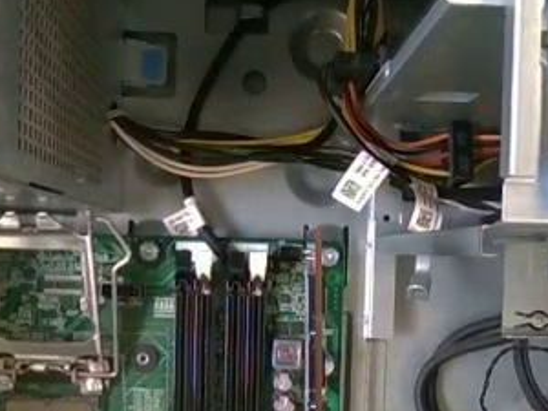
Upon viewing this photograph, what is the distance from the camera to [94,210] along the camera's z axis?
0.876 ft

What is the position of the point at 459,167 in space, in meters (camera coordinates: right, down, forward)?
(0.068, -0.014, 0.268)

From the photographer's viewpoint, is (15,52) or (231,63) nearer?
(15,52)

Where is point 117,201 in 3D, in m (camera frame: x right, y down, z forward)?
(-0.062, -0.001, 0.287)

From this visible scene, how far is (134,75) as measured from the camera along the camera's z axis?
0.30 metres

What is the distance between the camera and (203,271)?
278 millimetres

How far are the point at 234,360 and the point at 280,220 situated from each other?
0.06 meters

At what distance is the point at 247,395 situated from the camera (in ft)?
0.92

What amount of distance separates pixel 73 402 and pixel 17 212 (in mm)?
80

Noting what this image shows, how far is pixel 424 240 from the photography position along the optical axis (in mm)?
262

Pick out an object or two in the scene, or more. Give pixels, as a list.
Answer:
- ram (313, 366)

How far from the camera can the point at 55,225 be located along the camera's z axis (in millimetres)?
263

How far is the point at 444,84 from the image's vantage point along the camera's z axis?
22.4cm

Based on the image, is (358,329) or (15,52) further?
(358,329)

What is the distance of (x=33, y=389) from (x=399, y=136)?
0.579 ft

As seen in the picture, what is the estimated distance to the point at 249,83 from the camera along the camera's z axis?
0.30m

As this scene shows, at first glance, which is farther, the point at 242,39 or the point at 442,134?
the point at 242,39

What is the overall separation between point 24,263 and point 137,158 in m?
0.06
